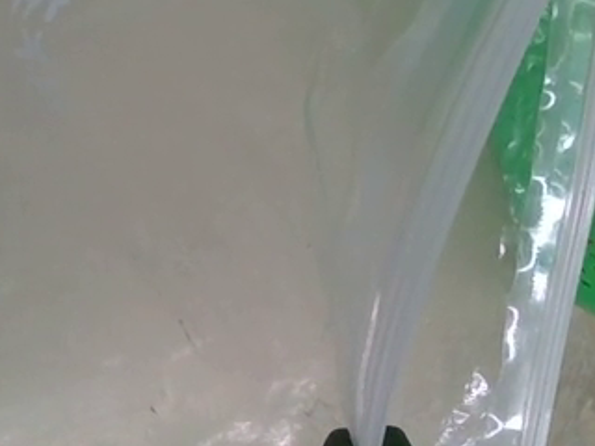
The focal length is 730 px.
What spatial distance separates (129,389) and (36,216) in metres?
0.067

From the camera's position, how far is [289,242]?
0.907 feet

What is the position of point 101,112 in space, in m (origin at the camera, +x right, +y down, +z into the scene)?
(-0.063, -0.036, 0.237)

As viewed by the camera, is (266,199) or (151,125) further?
(266,199)

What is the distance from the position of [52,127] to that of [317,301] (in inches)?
4.61

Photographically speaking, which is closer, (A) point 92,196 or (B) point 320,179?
(A) point 92,196

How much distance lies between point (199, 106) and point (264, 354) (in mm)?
96

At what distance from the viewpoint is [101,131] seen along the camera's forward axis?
238 millimetres

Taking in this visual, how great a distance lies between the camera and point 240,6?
0.836 feet

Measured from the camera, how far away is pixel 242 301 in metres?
0.271

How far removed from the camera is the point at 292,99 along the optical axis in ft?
0.883

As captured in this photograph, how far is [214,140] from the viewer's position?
25.7 cm

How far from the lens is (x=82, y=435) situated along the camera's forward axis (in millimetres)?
249

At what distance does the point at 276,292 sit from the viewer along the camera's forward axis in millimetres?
277

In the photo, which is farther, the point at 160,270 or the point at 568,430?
the point at 568,430

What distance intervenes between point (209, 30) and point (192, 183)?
5.3 cm

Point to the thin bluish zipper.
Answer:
(584, 142)

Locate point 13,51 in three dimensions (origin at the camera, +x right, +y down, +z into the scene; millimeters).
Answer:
(-85, -52, 223)
